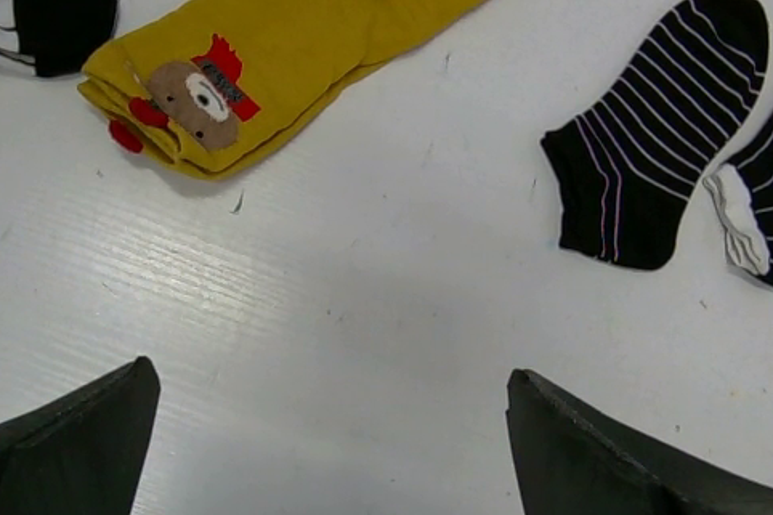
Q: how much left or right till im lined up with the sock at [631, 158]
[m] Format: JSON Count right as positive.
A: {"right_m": 0.165}
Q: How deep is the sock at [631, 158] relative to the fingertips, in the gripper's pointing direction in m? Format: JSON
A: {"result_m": 0.222}
